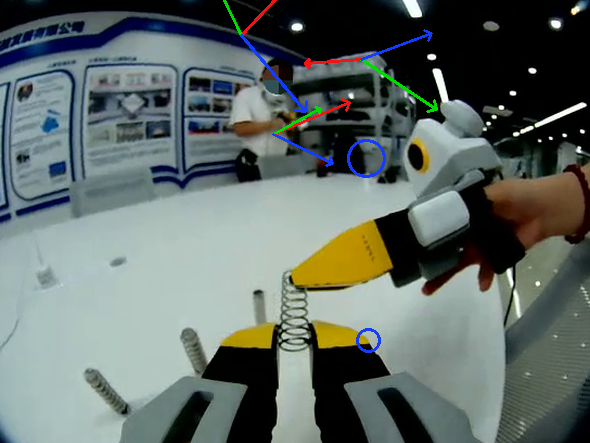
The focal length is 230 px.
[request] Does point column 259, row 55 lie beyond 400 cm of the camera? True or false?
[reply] false
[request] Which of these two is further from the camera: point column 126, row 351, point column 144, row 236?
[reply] point column 144, row 236
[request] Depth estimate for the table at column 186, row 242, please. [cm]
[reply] 47.0 cm
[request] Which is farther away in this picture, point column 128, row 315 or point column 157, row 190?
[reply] point column 157, row 190
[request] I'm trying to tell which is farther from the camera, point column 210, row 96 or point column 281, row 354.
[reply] point column 210, row 96
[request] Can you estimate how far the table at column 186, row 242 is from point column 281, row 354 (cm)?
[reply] 36.1 cm
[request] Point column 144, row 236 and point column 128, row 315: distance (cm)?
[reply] 32.3 cm
